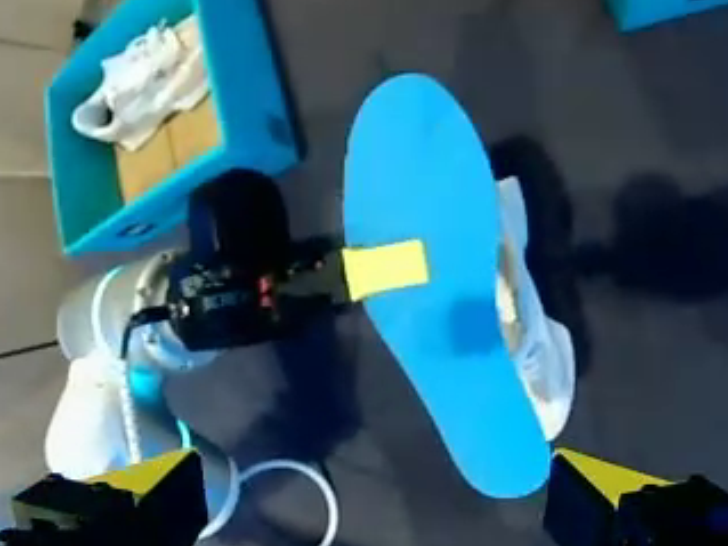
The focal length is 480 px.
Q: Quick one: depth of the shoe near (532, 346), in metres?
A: 0.407 m
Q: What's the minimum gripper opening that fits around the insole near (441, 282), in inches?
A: 3.0 in
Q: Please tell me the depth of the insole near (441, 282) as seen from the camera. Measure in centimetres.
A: 24.4 cm
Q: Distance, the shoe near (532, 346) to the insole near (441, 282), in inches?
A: 7.9 in
